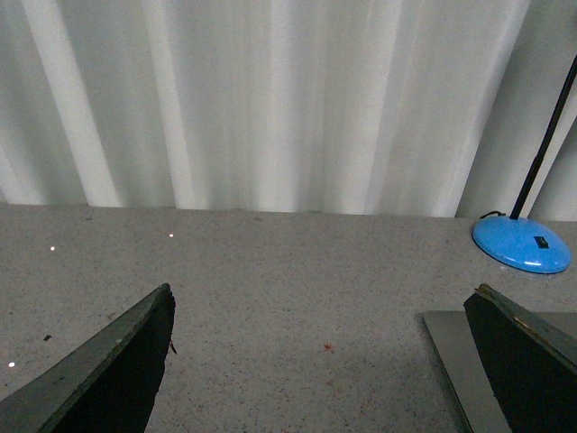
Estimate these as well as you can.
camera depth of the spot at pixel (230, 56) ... 0.517 m
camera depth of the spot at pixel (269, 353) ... 0.382 m
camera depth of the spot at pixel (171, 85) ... 0.509 m
